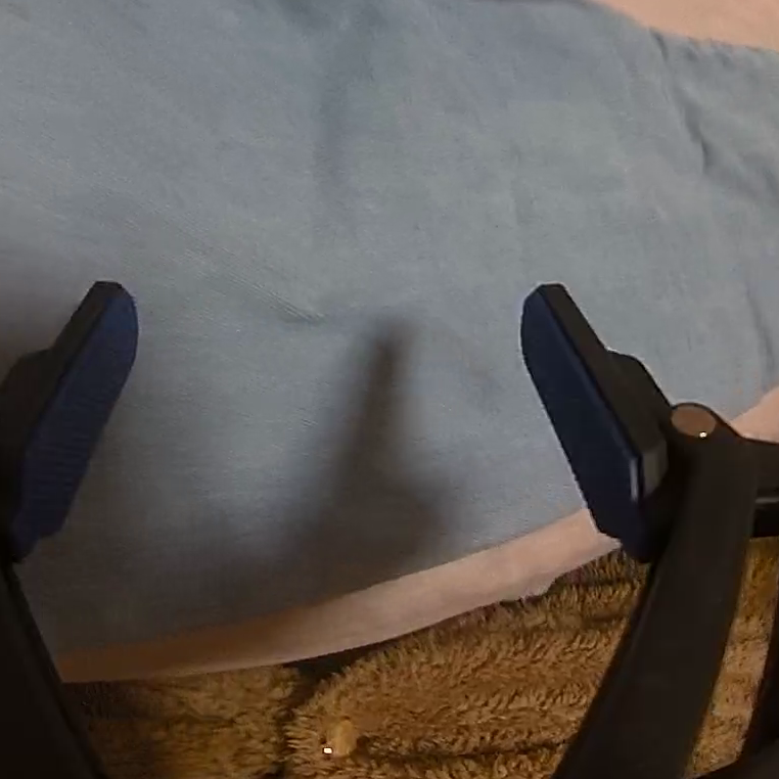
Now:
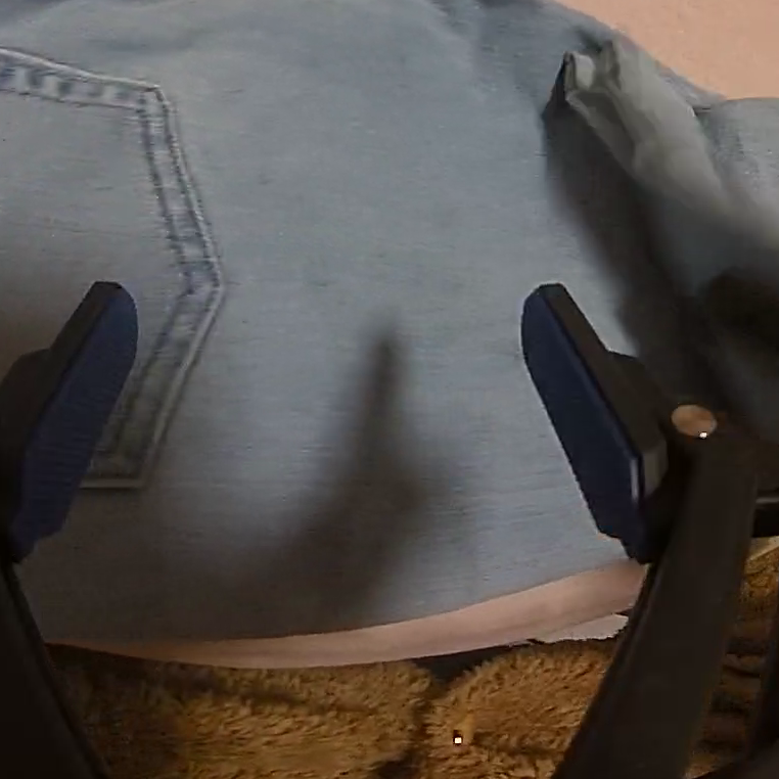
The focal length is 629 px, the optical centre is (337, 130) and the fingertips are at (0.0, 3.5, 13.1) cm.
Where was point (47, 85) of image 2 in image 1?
out of view
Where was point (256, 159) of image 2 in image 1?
out of view
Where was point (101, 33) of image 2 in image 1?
out of view
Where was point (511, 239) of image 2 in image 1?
[271, 178]
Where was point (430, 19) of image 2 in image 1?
out of view
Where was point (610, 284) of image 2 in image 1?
[413, 223]
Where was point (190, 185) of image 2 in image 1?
out of view
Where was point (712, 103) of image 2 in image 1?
out of view
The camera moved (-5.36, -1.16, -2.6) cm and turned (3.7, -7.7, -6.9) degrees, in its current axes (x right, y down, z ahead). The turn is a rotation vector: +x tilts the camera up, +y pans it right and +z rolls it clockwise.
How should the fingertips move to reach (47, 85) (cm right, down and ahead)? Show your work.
Same point in image 1: out of view, so can't triangulate
Depth by eye ≈ 14.4 cm
Right of the camera ≈ -7.2 cm
Down from the camera ≈ -1.1 cm
From the fingertips = (right, down, depth) − fingertips = (-7.2, -1.1, 14.4) − (0.0, 3.5, 13.1) = (-7.2, -4.6, 1.3) cm
If I closed now, would that point be between the fingertips? no
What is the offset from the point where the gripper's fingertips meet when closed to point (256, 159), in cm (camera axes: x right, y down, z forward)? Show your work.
Same point in image 1: out of view, so can't triangulate
Depth by eye ≈ 16.7 cm
Right of the camera = (x − centre x) × depth ÷ focal length = (256 − 337) × 16.7 ÷ 629 = -2.2 cm
Down from the camera = (y − centre y) × depth ÷ focal length = (159 − 130) × 16.7 ÷ 629 = 0.8 cm
From the fingertips = (right, down, depth) − fingertips = (-2.2, 0.8, 16.7) − (0.0, 3.5, 13.1) = (-2.2, -2.7, 3.6) cm
If I closed now, would that point be between the fingertips? no
